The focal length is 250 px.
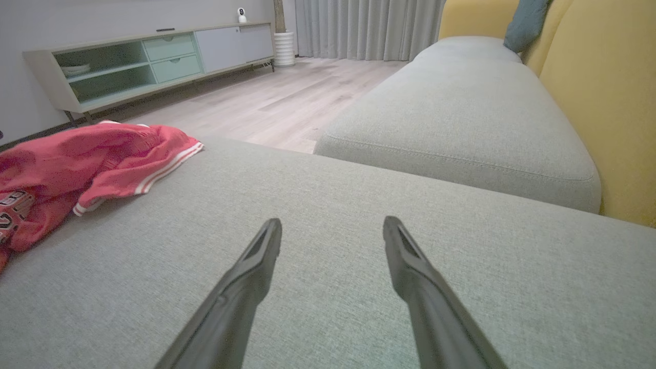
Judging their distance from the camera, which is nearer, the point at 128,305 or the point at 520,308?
the point at 520,308

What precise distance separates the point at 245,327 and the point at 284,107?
6.402 ft

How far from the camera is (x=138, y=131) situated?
0.339 metres

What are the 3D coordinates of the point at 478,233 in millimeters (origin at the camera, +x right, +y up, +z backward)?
(143, -28, -239)

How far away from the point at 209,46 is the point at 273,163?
2349mm

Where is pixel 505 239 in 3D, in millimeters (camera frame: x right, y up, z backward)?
(165, -32, -232)

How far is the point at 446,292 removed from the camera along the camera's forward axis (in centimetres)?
7.1

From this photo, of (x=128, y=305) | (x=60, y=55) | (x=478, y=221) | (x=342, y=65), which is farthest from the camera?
(x=342, y=65)

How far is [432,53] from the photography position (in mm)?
1350

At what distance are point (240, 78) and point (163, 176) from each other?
9.298 ft

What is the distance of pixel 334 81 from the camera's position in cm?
242.7

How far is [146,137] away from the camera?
345mm

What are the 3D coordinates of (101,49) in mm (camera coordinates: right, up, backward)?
(-1583, 1085, -1665)

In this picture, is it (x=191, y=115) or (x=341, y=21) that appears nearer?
(x=191, y=115)

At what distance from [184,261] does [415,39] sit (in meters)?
3.738

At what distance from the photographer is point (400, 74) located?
968 millimetres

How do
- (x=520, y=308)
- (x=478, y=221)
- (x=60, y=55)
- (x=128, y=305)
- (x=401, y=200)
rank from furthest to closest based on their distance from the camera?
1. (x=60, y=55)
2. (x=401, y=200)
3. (x=478, y=221)
4. (x=128, y=305)
5. (x=520, y=308)

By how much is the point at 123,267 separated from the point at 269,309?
0.502ft

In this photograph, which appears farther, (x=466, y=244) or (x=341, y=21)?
(x=341, y=21)

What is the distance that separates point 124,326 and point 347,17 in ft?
13.176

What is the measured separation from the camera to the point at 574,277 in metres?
0.194

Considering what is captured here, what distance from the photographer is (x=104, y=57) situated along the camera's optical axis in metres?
1.699

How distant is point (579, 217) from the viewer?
265 mm
